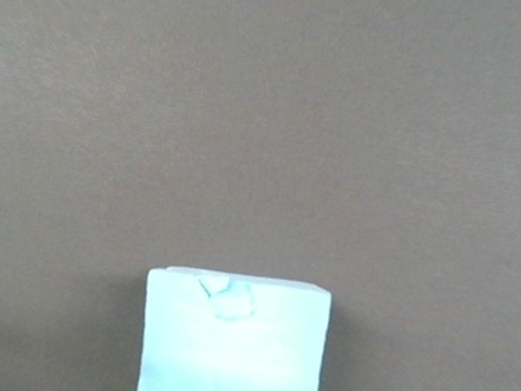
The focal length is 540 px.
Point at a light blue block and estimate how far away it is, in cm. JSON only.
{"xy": [228, 386], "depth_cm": 18.5}
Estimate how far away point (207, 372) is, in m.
0.19
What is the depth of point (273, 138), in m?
0.23
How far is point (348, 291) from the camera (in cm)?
23.0
